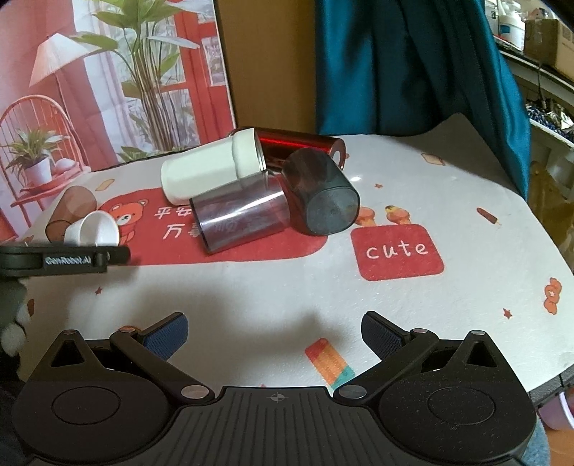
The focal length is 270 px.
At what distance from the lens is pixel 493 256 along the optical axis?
22.9 cm

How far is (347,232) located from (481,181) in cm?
28.0

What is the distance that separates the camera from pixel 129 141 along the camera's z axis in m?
0.647

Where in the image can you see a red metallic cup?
[297, 143]

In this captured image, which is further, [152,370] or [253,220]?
[253,220]

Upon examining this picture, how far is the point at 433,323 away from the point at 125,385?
0.724 feet

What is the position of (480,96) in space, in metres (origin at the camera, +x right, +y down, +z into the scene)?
(0.304, -0.230, 0.263)

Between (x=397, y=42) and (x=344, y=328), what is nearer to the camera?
(x=344, y=328)

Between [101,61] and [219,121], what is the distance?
1.305 ft

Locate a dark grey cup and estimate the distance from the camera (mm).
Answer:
[323, 189], 244 mm

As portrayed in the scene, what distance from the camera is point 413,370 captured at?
0.220 ft

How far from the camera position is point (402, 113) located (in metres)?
0.431

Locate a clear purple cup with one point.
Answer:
[240,218]

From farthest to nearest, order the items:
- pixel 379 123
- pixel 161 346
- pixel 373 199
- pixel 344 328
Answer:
pixel 379 123 → pixel 373 199 → pixel 344 328 → pixel 161 346

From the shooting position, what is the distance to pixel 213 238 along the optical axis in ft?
0.806

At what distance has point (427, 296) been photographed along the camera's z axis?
21.2 centimetres

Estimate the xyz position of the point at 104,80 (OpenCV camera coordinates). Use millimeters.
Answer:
(-465, -457, 499)

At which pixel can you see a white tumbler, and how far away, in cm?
[212,168], 30.0 cm

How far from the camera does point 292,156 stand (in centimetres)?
30.0

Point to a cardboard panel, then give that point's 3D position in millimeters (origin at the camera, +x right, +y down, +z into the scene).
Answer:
(272,64), at (-11, -402, 479)

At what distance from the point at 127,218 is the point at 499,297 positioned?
1.569 feet

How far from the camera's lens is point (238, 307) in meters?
0.230

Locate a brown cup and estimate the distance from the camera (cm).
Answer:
(70, 212), 29.8 cm
